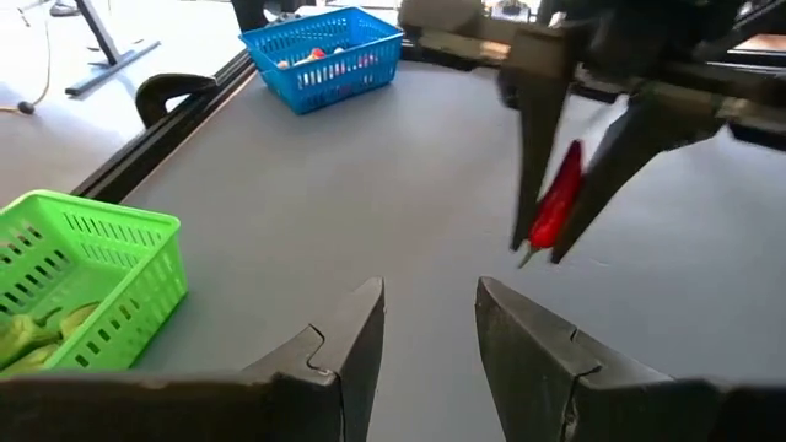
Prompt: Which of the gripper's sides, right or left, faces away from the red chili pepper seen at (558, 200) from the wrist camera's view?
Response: left

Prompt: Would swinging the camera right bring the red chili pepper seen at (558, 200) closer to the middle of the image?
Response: yes

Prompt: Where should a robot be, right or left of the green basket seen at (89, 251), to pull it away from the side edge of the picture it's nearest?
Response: right

